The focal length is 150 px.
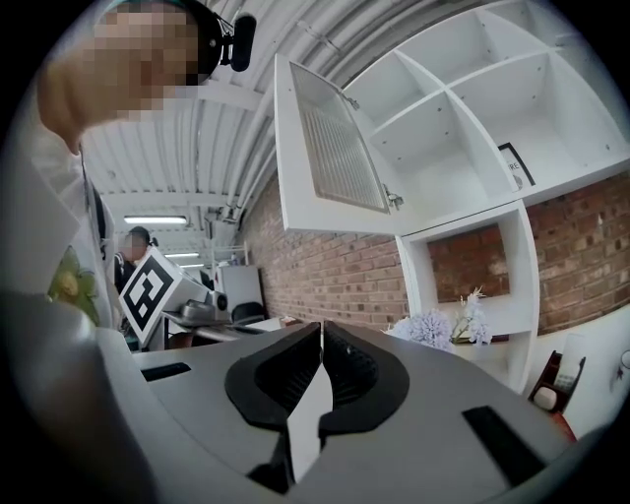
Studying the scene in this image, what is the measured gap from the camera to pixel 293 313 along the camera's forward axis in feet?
4.695

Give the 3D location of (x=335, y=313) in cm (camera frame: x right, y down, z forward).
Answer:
(9.8, 43.9, 97.8)

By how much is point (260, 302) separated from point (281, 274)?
749 millimetres

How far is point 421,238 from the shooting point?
0.315m

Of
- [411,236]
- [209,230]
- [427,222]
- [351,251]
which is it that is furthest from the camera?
[209,230]

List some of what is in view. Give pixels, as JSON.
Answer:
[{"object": "ribbed glass panel", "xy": [339, 148]}]

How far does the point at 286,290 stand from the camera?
4.954 ft

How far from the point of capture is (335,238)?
0.951 meters

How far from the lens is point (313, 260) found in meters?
1.134

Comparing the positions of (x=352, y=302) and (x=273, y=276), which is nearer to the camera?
(x=352, y=302)

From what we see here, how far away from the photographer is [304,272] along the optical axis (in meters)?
1.233

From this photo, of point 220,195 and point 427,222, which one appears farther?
point 220,195

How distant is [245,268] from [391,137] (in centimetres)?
214.2

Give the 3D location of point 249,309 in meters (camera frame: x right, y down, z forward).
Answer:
(-0.967, 0.809, 1.824)

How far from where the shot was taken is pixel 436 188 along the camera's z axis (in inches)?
17.12

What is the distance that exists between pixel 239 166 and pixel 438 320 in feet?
6.354

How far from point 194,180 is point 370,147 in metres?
2.667

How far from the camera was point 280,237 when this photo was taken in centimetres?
157.9
